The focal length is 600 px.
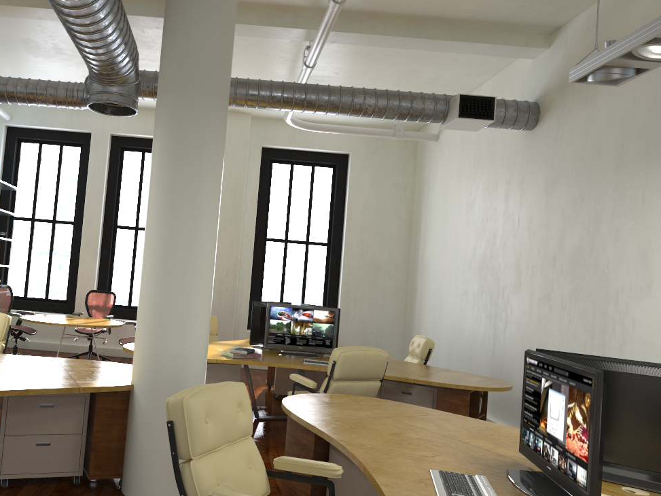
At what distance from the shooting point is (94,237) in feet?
33.1

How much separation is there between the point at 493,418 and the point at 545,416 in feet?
16.3

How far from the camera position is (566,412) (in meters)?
2.67

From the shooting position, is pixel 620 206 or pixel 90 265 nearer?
pixel 620 206

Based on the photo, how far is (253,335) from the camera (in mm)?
6879

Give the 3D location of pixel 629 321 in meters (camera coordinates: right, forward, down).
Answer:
(2.38, 5.49, 0.60)

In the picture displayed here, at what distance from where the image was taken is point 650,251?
5.33m

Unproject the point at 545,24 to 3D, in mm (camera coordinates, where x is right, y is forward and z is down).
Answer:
(2186, 6858, -2330)

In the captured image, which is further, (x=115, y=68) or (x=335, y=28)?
(x=335, y=28)

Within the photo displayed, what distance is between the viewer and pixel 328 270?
36.7 feet

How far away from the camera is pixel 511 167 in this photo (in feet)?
25.3

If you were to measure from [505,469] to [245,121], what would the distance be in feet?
27.7

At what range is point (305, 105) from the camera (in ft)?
22.1

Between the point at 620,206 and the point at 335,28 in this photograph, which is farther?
the point at 335,28

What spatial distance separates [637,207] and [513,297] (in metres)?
2.10

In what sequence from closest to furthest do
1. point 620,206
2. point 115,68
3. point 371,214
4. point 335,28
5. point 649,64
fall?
point 649,64 < point 115,68 < point 620,206 < point 335,28 < point 371,214

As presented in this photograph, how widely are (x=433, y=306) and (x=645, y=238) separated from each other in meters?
4.60

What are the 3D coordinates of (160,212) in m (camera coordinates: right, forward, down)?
(-1.14, 3.94, -0.24)

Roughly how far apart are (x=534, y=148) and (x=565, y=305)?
1850mm

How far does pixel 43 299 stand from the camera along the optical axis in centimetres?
1014

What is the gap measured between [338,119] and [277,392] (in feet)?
16.5

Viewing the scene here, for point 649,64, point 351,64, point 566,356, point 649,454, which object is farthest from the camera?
point 351,64

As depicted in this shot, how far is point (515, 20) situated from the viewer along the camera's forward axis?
6.75m
